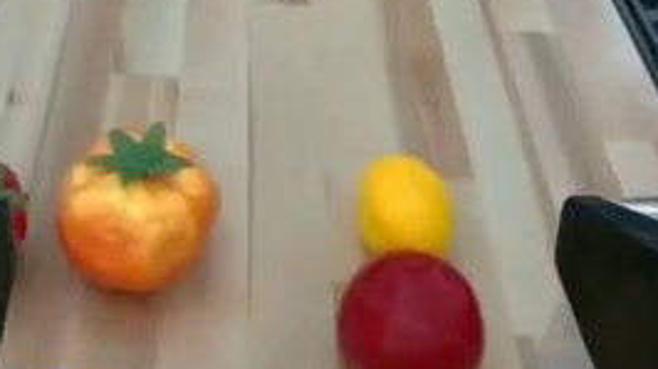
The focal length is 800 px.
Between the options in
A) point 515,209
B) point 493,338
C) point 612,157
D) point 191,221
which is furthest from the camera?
point 612,157

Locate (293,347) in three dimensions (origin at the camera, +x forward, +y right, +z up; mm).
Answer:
(396, -19, -78)

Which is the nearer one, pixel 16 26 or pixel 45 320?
pixel 45 320

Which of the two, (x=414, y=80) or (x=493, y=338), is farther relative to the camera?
(x=414, y=80)

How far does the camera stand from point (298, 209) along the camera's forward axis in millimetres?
450

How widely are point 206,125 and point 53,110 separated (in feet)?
0.307

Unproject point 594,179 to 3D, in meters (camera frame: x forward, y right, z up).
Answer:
(0.500, 0.154, 0.005)

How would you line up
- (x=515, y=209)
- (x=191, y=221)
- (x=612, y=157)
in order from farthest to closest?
(x=612, y=157) > (x=515, y=209) > (x=191, y=221)

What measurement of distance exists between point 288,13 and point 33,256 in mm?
254

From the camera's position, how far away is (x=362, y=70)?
0.531 metres

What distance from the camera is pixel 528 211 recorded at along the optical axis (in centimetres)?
47.6

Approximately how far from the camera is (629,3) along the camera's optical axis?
0.621 metres

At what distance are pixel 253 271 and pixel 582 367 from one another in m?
0.166

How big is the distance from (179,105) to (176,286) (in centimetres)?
12.8

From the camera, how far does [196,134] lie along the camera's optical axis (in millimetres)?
472

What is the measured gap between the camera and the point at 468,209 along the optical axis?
0.471 m

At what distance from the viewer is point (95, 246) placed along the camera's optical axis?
1.193 ft

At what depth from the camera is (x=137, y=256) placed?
1.192ft

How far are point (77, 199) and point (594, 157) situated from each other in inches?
12.37

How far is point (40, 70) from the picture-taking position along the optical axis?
1.589 feet

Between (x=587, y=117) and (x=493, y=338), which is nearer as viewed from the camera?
(x=493, y=338)

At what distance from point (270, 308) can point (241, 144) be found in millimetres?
110

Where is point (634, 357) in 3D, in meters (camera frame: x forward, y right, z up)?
(0.099, 0.034, -0.019)
